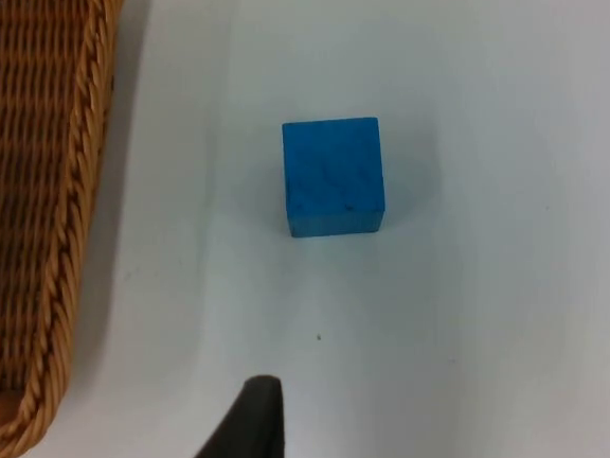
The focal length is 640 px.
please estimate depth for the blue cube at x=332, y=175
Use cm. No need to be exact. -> 32
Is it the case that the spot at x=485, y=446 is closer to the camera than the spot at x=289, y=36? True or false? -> true
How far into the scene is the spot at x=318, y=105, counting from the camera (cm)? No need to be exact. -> 39
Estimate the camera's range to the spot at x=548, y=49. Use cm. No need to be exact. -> 39
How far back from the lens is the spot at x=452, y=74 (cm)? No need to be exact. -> 39
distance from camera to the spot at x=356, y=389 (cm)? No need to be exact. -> 34
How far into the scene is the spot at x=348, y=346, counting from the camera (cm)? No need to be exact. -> 35
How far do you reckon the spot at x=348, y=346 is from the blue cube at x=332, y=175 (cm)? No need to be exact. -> 10
